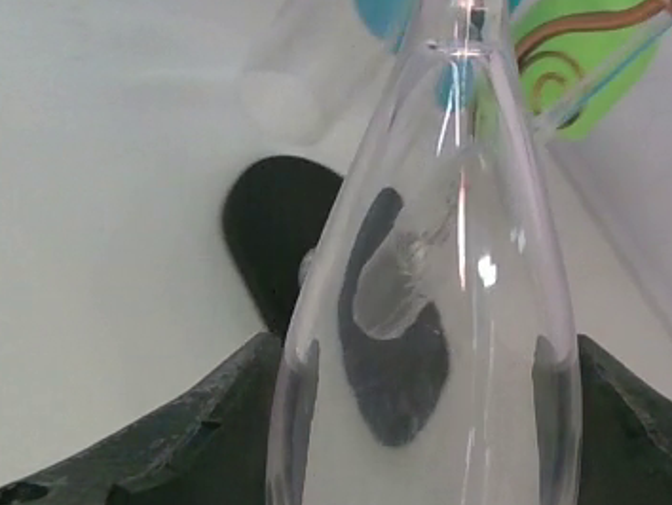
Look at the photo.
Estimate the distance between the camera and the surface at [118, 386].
The z-distance from the camera to the surface at [118, 386] is 16.6 inches.
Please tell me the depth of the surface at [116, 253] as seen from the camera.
The distance from the camera to the surface at [116, 253] is 18.2 inches.
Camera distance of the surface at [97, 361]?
By my estimate, the surface at [97, 361] is 16.6 inches from the camera.
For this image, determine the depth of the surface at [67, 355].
The picture puts the surface at [67, 355] at a depth of 16.4 inches.
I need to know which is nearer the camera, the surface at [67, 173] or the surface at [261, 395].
Weighing the surface at [67, 173] against the surface at [261, 395] for camera distance, the nearer is the surface at [261, 395].
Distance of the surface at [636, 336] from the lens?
The surface at [636, 336] has a depth from the camera of 26.7 inches.
